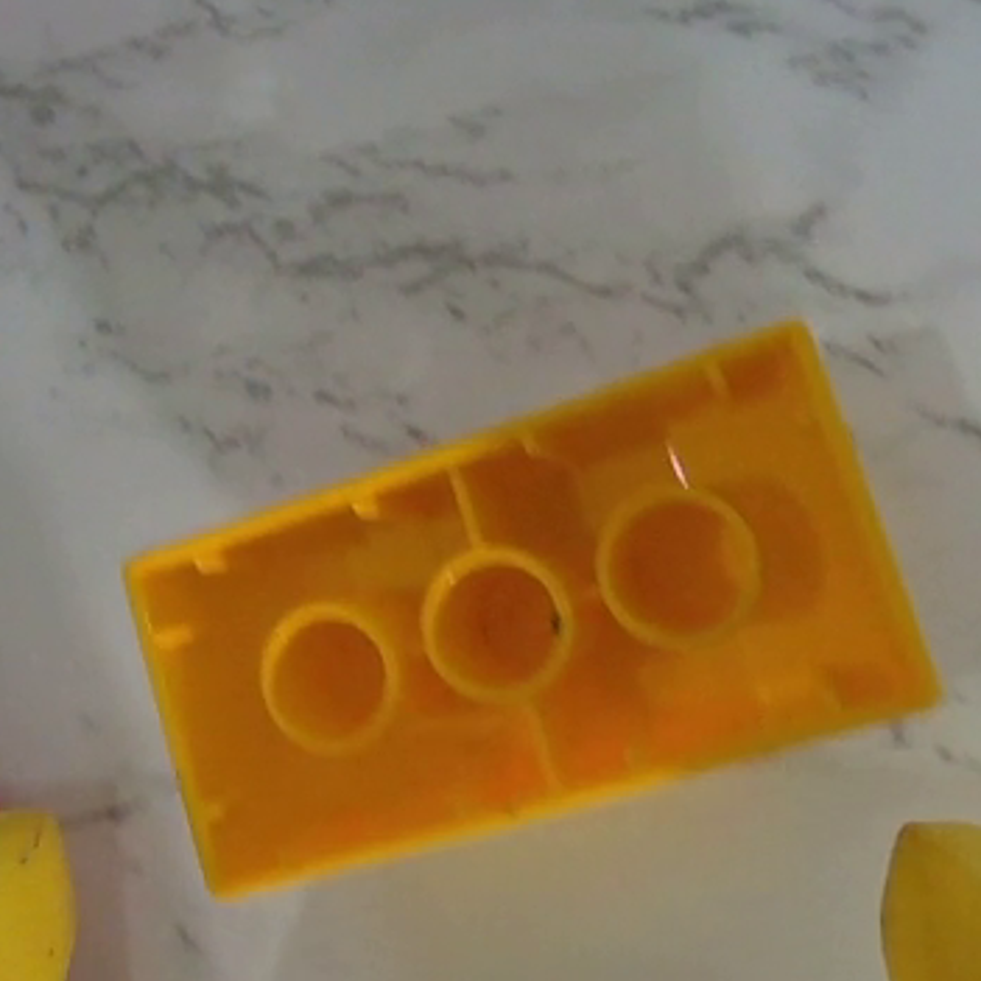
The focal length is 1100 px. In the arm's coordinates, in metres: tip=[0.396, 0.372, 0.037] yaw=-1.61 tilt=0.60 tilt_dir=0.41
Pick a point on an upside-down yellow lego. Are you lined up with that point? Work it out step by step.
Upside-down yellow lego: at (532, 605)
Where the gripper would land if lowered vertically: (534, 825)
Error right in the picture ≈ 0.004 m
Error up in the picture ≈ 0.023 m
Picture right, in the arm's axes = (cos(yaw), sin(yaw)) = (cos(-1.61), sin(-1.61)) = (-0.039, -0.999)
Picture up, in the arm's axes = (-sin(yaw), cos(yaw)) = (0.999, -0.039)
Move = error right × picture right + error up × picture up = 0.004 × (-0.039, -0.999) + 0.023 × (0.999, -0.039) = (0.023, -0.005) m
Goal = tip + move = (0.396, 0.372) + (0.023, -0.005) = (0.419, 0.367) m
Distance to move = √(0.023² + (-0.005)²) = 0.024 m
Lined up (within 0.02 m)? 0.024 ≥ 0.02, so no
